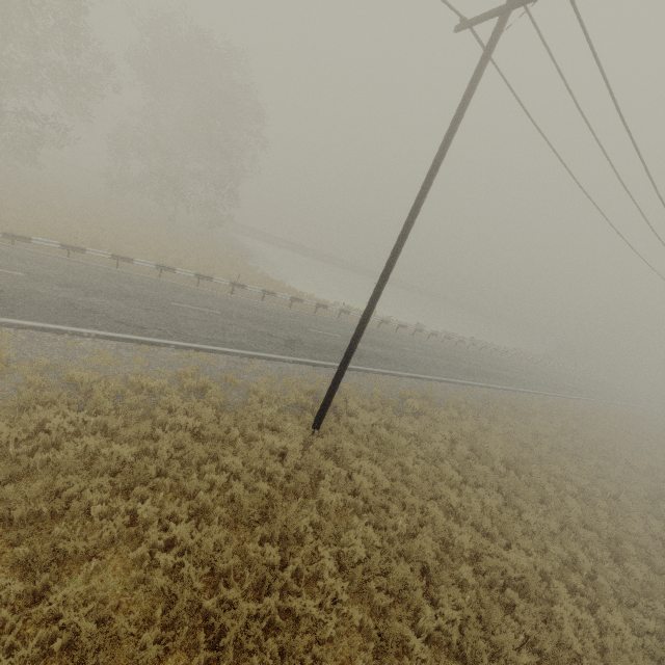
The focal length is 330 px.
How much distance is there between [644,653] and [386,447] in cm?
756

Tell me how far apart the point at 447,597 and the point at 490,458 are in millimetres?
7592

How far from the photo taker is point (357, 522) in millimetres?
8109

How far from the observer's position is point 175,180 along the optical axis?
28.9 metres

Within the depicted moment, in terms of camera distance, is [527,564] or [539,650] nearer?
[539,650]

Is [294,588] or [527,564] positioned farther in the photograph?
[527,564]

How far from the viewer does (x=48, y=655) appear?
4512 millimetres

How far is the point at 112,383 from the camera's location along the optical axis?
346 inches

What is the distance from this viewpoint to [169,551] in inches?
247

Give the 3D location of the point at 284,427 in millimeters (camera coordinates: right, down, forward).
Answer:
(-1534, 3018, 10555)

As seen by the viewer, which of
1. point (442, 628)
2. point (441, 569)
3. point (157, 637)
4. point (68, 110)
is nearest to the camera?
point (157, 637)

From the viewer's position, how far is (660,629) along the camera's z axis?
870cm

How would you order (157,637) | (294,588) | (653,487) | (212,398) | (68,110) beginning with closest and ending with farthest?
(157,637) < (294,588) < (212,398) < (653,487) < (68,110)

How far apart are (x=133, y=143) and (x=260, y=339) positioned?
27.5m

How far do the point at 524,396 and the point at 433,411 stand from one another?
46.7ft

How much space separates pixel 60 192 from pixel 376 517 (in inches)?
1277

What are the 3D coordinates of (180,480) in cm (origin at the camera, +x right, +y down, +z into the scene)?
(-340, 331, 742)

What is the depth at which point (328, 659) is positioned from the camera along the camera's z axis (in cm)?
546

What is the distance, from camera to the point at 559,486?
1394 cm

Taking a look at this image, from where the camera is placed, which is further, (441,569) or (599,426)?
(599,426)
